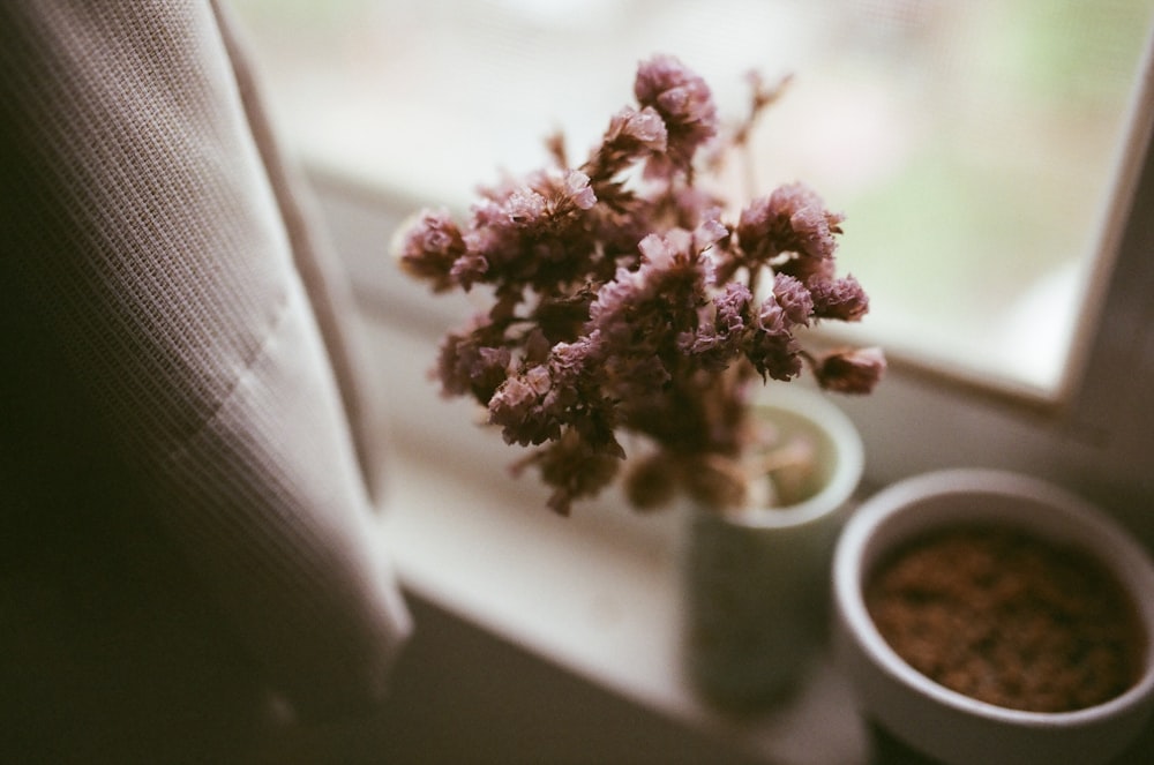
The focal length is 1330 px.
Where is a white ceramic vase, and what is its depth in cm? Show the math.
Position in the image: (767, 565)
Endpoints: (719, 704), (827, 399)
Apparent size = sqrt((827 - 719)**2 + (704 - 399)**2) = 324 px
Real size ~ 10.5 cm
Distance from the camera = focal length * real size / apparent size = 1330 * 10.5 / 324 = 43.1 cm
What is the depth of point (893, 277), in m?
0.45
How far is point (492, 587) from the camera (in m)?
0.50
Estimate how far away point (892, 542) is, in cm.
41.4
